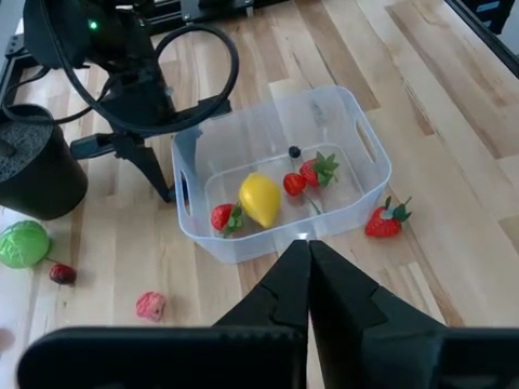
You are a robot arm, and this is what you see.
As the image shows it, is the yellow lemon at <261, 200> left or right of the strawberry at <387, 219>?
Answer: Left
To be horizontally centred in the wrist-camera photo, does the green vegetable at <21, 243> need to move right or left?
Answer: Right
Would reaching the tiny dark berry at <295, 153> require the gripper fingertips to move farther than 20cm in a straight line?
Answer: Yes
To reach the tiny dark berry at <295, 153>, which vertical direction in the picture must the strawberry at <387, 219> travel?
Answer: Up
